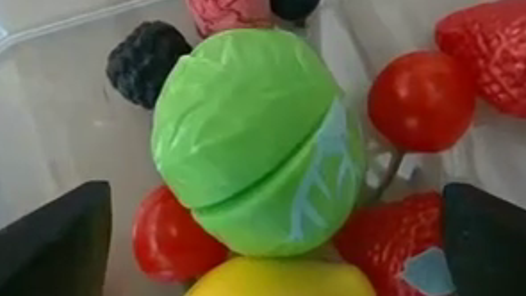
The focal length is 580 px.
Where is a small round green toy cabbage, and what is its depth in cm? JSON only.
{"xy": [257, 134], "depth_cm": 11.3}
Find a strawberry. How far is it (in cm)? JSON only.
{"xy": [387, 241], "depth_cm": 13.0}
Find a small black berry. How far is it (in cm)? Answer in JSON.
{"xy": [147, 54], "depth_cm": 14.4}
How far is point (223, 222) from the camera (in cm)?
11.9
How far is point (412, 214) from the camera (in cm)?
13.2
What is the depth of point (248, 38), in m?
0.12
